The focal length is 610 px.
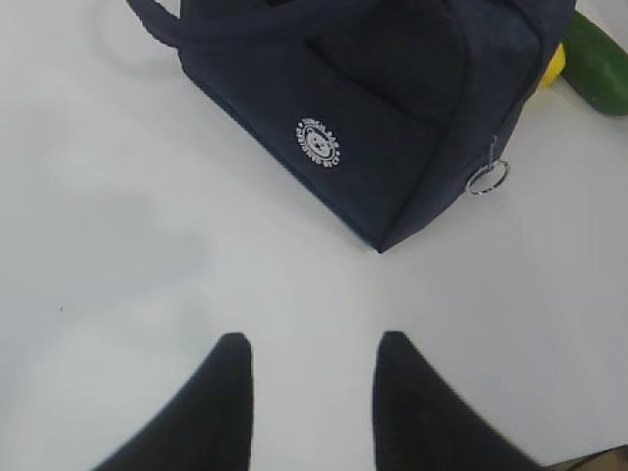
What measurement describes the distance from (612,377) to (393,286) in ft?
0.462

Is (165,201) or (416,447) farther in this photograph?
(165,201)

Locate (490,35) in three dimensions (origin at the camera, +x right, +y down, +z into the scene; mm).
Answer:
(76, -87, 266)

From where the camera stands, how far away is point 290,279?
386 mm

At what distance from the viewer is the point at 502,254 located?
16.19 inches

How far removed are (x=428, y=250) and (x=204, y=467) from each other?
34.4 cm

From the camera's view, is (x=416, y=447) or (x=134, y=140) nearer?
(x=416, y=447)

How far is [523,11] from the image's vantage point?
0.940 ft

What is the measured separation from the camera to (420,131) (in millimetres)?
306

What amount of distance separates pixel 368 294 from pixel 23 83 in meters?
0.284

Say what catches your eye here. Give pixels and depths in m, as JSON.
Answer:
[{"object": "bag", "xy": [388, 85], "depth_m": 0.297}]

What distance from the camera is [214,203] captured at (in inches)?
15.94

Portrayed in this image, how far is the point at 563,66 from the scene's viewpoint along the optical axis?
475 millimetres

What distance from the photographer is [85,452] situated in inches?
12.99

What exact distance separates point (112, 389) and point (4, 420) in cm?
5.7

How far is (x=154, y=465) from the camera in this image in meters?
0.074

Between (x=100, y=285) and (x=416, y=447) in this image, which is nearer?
(x=416, y=447)

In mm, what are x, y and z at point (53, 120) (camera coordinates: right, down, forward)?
(-180, -79, 421)
